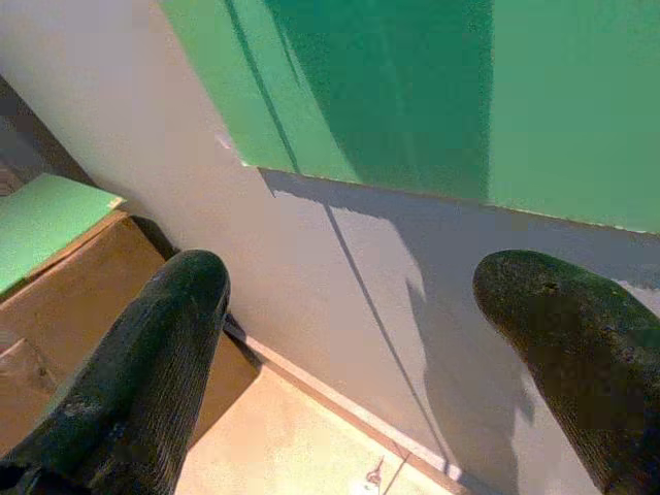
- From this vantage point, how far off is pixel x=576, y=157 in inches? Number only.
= 6.2
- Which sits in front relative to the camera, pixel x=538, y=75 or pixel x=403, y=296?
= pixel x=538, y=75
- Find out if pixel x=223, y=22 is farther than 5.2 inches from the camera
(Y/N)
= Y.
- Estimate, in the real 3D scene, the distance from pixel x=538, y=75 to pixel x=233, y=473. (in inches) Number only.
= 34.5
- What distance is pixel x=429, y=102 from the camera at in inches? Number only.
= 7.2
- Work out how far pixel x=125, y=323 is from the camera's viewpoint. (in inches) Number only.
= 2.7
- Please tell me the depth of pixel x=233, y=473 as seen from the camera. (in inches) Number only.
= 31.9
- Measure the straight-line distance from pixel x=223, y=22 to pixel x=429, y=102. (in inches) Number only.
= 5.1
